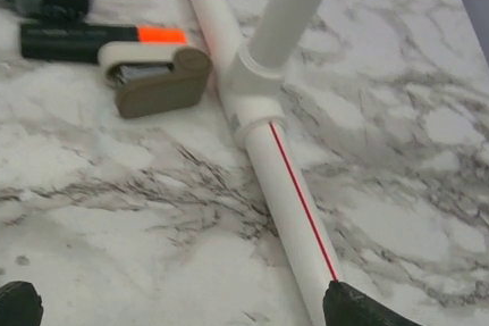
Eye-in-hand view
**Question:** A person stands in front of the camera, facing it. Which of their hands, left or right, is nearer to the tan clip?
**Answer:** Right

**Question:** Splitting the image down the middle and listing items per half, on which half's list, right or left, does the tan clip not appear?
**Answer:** Right

